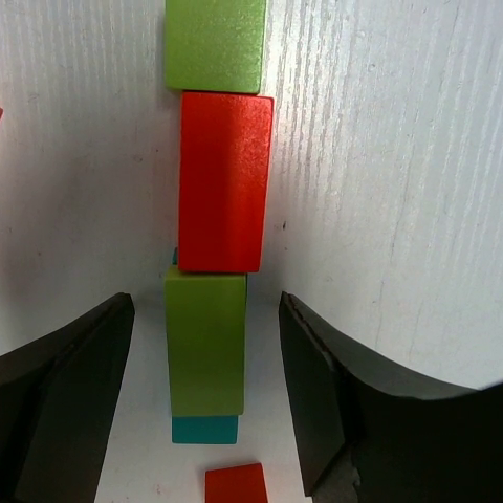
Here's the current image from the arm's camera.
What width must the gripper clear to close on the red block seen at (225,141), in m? 0.024m, roughly.
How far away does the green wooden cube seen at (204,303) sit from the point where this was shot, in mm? Estimated at 125mm.
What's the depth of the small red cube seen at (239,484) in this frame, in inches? Roughly 6.6in from the viewpoint.
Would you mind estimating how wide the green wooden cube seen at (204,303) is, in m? Best guess: 0.024m.
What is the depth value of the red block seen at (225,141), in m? It's roughly 0.110m from the lens.
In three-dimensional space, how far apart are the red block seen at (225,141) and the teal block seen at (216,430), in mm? approx 105mm
